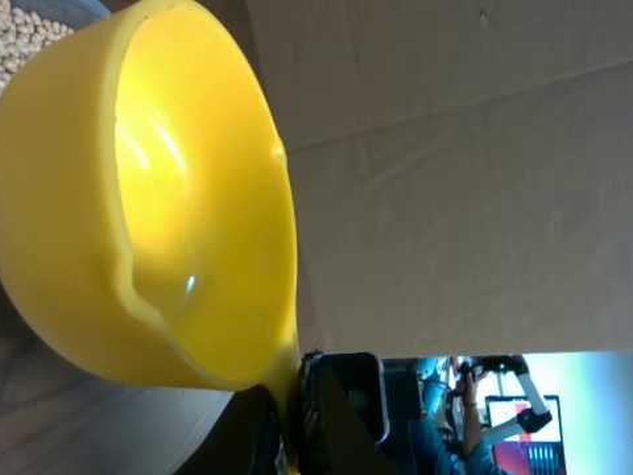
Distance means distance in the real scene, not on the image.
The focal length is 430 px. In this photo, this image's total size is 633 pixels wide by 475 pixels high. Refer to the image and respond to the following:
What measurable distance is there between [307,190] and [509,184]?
31.2 cm

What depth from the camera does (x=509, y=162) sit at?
2.043ft

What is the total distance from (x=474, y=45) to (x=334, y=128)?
229mm

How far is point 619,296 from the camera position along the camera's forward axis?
624 millimetres

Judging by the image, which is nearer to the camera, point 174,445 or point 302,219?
point 174,445

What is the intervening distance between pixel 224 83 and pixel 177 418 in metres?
0.40

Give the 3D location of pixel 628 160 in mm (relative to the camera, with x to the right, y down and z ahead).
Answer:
(406, -101, 576)

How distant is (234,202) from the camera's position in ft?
0.54

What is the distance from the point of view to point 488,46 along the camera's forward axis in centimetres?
59.3

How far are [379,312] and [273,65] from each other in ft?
1.49

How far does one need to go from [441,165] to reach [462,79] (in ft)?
0.40

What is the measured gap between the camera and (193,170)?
158 millimetres

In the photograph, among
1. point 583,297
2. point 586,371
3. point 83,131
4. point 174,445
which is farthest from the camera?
point 586,371

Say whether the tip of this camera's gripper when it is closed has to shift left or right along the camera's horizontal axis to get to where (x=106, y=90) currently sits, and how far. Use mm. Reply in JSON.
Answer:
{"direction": "left", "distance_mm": 33}

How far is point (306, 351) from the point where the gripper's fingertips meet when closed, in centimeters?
67.7

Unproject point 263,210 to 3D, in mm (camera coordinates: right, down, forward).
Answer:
(-21, -10, 165)

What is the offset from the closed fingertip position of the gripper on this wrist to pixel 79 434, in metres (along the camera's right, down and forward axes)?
(-0.184, 0.125, 0.236)

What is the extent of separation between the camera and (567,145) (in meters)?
0.59

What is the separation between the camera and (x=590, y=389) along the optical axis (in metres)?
3.39

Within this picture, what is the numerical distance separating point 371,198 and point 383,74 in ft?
0.62

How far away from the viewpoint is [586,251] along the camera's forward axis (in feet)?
2.04

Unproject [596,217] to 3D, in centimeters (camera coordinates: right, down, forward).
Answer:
(38.4, -2.8, 60.5)

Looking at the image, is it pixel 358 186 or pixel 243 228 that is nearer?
pixel 243 228

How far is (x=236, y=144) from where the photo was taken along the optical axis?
0.16 metres

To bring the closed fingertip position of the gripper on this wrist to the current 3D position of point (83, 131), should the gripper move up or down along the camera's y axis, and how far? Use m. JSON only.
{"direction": "up", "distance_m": 0.053}

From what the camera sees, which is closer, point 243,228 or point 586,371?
point 243,228

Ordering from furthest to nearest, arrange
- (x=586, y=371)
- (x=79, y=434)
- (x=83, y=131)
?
(x=586, y=371)
(x=79, y=434)
(x=83, y=131)
